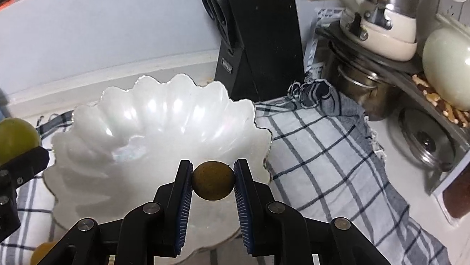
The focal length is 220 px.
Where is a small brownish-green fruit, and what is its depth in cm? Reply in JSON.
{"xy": [212, 181], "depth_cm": 10.6}
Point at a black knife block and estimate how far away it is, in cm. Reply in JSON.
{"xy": [255, 41], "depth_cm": 32.0}
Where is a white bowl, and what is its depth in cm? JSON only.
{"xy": [152, 127], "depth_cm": 34.2}
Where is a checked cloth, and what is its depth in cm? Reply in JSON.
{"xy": [327, 170], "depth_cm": 28.9}
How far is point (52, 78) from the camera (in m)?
0.370
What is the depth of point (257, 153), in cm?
25.5
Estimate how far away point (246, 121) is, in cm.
29.5
